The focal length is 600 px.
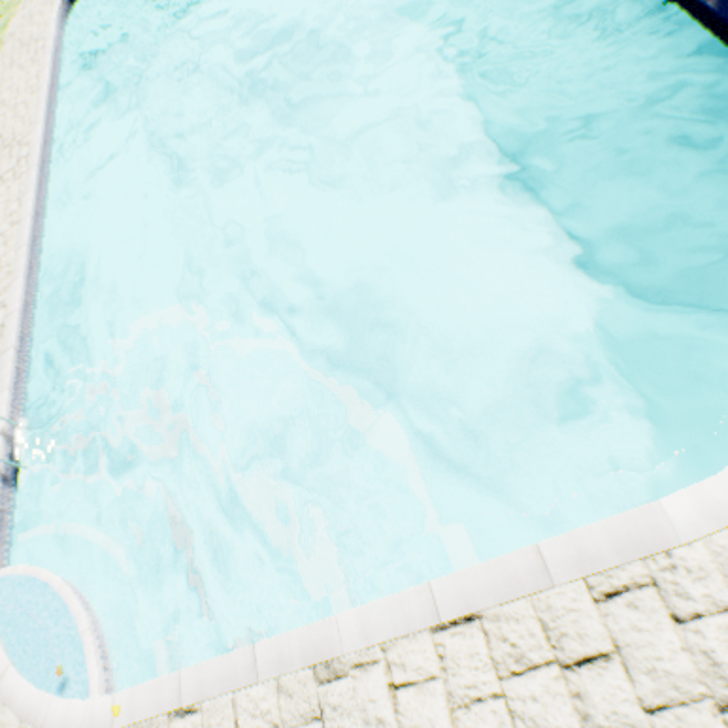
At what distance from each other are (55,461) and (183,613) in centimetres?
387

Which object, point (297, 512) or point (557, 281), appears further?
point (557, 281)

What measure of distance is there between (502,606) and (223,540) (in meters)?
4.00

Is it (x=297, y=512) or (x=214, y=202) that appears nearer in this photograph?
(x=297, y=512)

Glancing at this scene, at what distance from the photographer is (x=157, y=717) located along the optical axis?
5210 millimetres

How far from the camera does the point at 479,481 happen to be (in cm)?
693

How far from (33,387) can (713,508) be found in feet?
30.5

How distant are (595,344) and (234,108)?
36.1 feet

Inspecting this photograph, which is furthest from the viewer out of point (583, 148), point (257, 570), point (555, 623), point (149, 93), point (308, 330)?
point (149, 93)

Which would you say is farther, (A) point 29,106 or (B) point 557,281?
(A) point 29,106

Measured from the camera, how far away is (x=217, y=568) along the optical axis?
6591 millimetres

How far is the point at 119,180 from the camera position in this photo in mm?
15174

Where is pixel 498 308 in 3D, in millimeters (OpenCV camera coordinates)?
(1675, -703, 7930)

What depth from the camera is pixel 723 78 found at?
6.29 m

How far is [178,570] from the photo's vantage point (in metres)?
6.84

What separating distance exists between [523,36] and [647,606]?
9.33 m

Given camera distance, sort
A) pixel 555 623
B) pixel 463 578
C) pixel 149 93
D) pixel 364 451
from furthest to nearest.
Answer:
pixel 149 93, pixel 364 451, pixel 463 578, pixel 555 623

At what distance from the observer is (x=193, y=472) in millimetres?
8045

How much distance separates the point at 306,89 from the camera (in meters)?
13.0

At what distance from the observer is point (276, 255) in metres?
10.8

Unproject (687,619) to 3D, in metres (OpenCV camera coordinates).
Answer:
(1.93, 1.54, 3.87)

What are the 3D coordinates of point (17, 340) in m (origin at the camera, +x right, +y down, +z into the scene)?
(-5.79, -0.39, 9.51)

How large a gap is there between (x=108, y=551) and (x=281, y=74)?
37.5ft
